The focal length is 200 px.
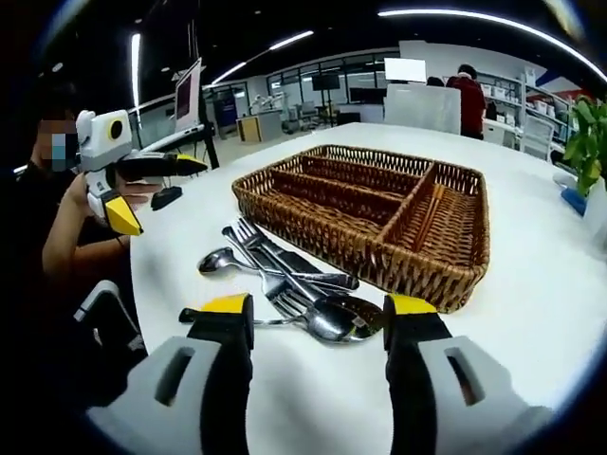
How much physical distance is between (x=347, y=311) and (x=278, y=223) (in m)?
0.139

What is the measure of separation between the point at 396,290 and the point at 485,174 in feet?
1.400

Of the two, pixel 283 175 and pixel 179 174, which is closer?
pixel 179 174

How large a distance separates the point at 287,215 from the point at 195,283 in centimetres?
13.9

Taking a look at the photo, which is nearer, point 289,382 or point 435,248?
point 289,382

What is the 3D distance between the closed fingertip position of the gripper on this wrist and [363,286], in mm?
62

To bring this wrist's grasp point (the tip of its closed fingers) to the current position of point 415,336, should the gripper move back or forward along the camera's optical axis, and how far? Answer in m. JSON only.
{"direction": "back", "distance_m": 0.066}

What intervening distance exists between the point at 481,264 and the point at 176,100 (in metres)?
1.067

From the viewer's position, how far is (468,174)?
26.5cm

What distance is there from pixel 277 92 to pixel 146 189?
6146mm

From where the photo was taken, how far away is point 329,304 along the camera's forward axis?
0.519 feet

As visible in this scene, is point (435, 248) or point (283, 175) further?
point (283, 175)

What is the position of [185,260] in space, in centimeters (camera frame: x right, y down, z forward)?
(-18.0, 6.7, 23.3)

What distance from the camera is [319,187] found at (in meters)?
0.295

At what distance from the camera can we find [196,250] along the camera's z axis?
0.250m

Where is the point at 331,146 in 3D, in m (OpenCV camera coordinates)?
(0.040, -0.151, 0.441)

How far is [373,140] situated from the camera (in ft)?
2.138

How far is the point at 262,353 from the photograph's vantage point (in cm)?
12.7

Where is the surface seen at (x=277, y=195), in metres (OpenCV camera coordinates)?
(-0.066, -0.030, 0.355)

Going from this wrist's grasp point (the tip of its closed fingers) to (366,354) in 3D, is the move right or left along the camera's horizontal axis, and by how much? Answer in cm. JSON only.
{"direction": "right", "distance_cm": 2.7}

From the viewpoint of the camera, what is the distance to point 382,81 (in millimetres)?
3734

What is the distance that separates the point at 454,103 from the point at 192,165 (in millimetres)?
1128

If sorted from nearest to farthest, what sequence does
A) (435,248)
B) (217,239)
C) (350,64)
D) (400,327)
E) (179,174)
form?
1. (400,327)
2. (435,248)
3. (179,174)
4. (217,239)
5. (350,64)

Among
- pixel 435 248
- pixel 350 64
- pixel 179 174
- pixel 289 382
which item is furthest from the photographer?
pixel 350 64

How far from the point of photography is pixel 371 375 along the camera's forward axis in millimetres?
102

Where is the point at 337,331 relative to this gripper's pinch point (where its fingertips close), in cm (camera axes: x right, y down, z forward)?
(0.7, 3.7, 0.8)

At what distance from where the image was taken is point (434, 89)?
0.770 metres
